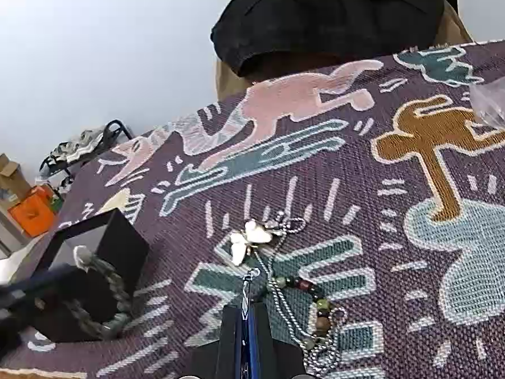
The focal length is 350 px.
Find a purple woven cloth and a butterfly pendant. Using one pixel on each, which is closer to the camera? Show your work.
Purple woven cloth: at (493, 310), depth: about 16.9 cm
Butterfly pendant: at (256, 236), depth: about 29.2 cm
Compare the depths: 16.9 < 29.2
Answer: purple woven cloth
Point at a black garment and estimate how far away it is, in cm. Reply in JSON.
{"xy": [366, 4], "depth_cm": 51.1}
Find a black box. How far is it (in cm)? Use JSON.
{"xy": [107, 233], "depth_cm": 31.2}
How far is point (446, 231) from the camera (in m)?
0.23
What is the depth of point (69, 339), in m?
0.31
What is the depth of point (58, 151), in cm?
189.3
